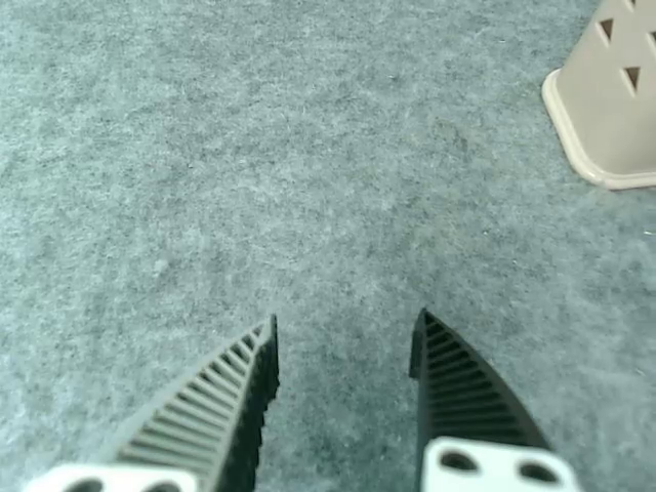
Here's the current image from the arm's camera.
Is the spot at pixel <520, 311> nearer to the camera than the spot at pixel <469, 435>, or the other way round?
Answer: the spot at pixel <469, 435>
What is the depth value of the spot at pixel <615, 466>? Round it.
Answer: about 0.15 m
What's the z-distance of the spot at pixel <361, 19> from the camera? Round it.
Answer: about 0.21 m
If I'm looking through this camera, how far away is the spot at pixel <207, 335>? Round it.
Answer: about 0.15 m
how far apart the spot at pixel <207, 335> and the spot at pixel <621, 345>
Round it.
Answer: about 0.14 m
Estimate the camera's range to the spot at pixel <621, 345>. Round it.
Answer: about 0.16 m
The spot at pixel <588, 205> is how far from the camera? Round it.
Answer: about 0.18 m
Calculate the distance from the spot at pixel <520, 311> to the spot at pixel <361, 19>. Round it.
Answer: about 0.14 m
